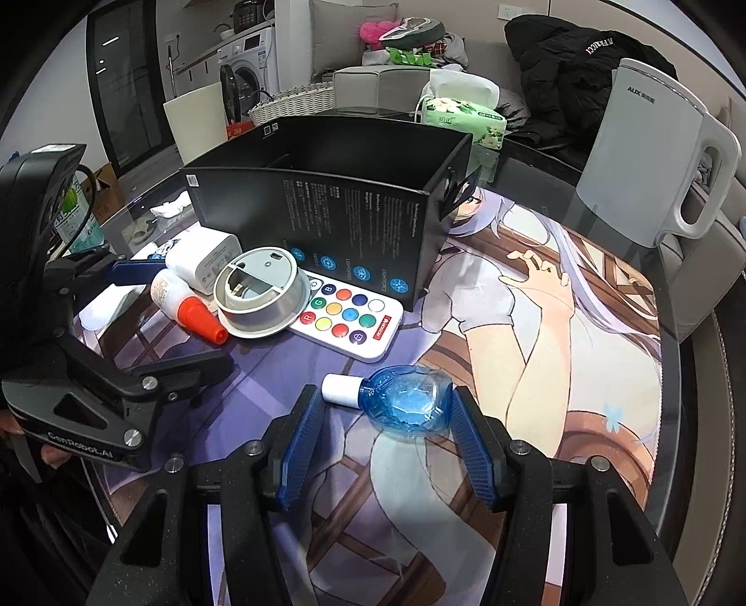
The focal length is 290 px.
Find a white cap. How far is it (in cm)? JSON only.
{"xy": [338, 388], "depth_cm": 11.8}
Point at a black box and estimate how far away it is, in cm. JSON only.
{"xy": [358, 196], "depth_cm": 11.6}
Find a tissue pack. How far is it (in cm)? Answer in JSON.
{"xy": [465, 116], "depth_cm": 31.3}
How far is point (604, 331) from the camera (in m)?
0.157
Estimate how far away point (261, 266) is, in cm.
14.6
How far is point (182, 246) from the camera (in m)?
0.156
